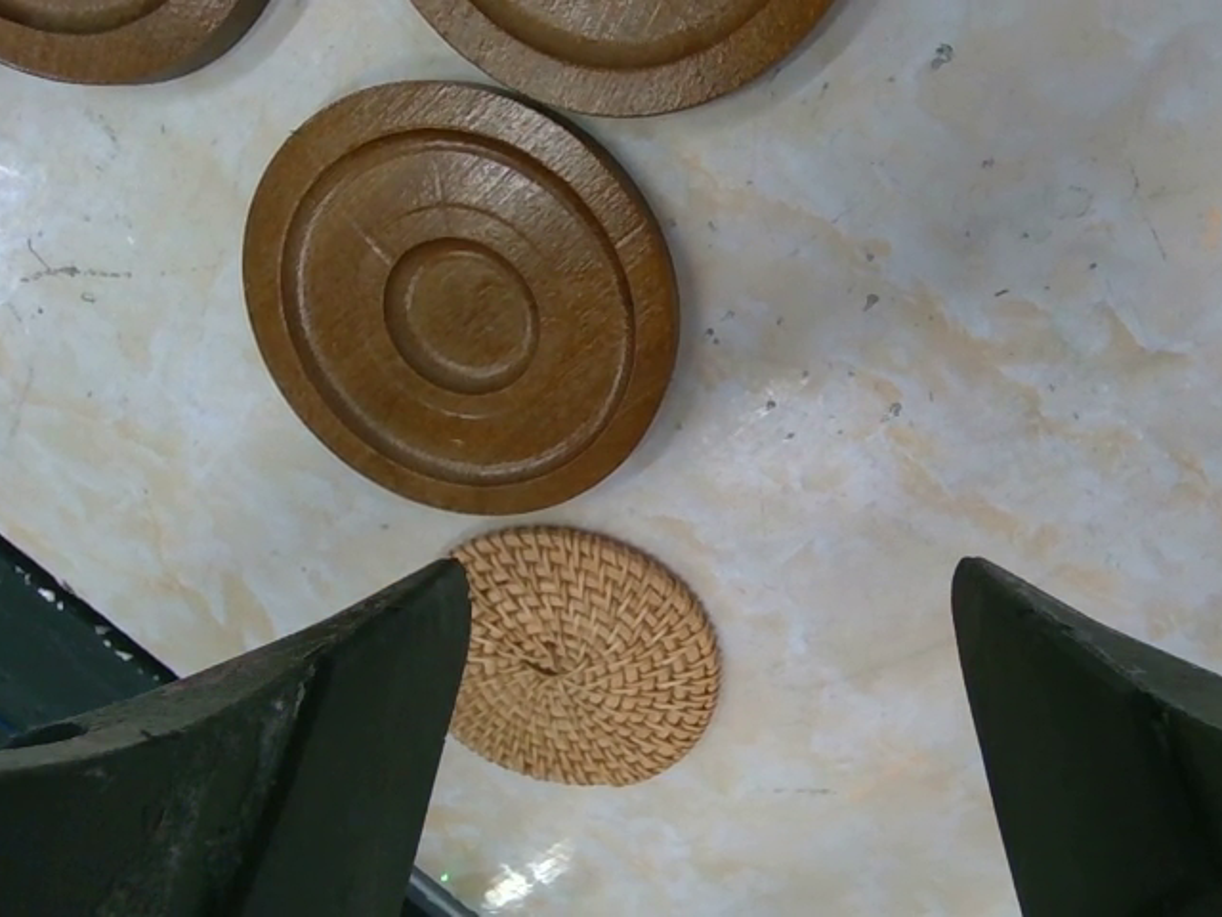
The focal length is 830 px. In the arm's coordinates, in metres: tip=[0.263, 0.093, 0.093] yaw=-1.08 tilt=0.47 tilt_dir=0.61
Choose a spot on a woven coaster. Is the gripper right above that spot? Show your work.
Woven coaster: at (587, 698)
Spot straight below the gripper: (733, 423)
Error right in the image ~ -0.045 m
Error up in the image ~ -0.094 m
Image right, in the arm's axes = (cos(yaw), sin(yaw)) = (cos(-1.08), sin(-1.08)) = (0.471, -0.882)
Image up, in the arm's axes = (-sin(yaw), cos(yaw)) = (0.882, 0.471)
Move = error right * image right + error up * image up = -0.045 * (0.471, -0.882) + (-0.094) * (0.882, 0.471) = (-0.104, -0.005) m
Goal = tip + move = (0.263, 0.093) + (-0.104, -0.005) = (0.159, 0.088) m
Distance to move = sqrt((-0.104)**2 + (-0.005)**2) = 0.104 m
Lined up (within 0.02 m)? 0.104 >= 0.02, so no
